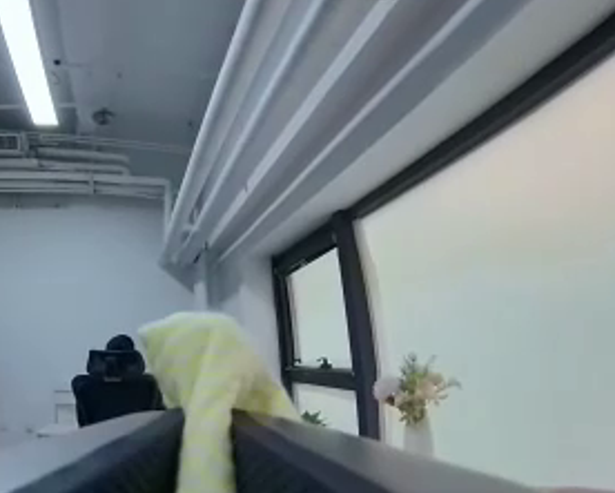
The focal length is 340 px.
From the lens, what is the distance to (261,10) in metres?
0.854

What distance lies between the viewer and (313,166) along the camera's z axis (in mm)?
1693

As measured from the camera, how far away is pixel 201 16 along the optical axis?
208.6cm

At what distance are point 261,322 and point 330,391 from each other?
31.37 inches

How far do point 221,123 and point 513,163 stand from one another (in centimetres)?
110.5

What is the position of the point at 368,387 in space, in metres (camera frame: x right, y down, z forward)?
(0.331, 0.704, 1.694)

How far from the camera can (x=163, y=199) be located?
3.400 m

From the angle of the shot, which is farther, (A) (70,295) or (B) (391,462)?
(A) (70,295)

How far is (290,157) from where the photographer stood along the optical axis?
1.739m

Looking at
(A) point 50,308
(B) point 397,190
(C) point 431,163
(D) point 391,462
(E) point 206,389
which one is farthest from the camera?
(A) point 50,308

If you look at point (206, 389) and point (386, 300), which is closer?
point (206, 389)

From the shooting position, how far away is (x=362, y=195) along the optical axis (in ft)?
5.821

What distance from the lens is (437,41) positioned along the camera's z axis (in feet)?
3.232

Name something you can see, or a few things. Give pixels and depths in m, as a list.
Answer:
- pale yellow cloth (194,389): 0.099 m

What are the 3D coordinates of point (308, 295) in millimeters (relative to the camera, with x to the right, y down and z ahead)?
(14, 350, 2447)

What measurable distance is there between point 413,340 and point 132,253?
292.6 centimetres

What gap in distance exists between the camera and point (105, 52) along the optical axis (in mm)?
2116

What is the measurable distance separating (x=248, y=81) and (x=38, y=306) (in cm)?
314.0
